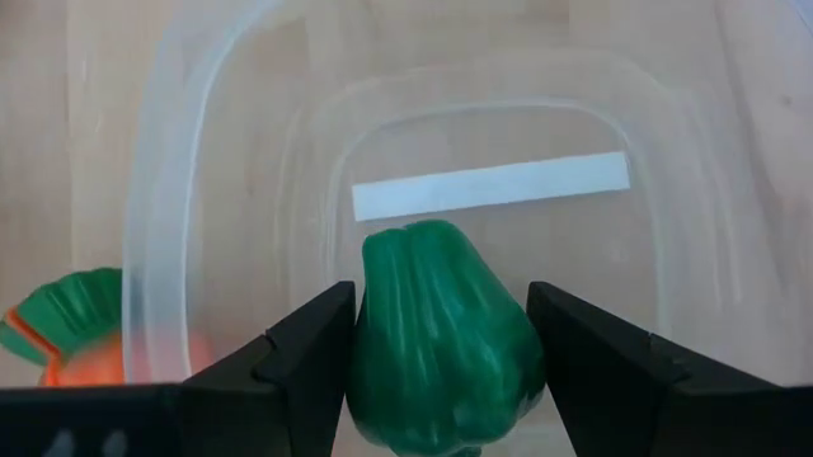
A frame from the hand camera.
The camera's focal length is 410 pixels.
**Question:** Quick one: lateral offset from the jaws to the green pepper at [447, 370]?
**Answer:** 0.1 inches to the left

**Question:** What's the camera depth reading for the green pepper at [447, 370]?
**Answer:** about 3.3 inches

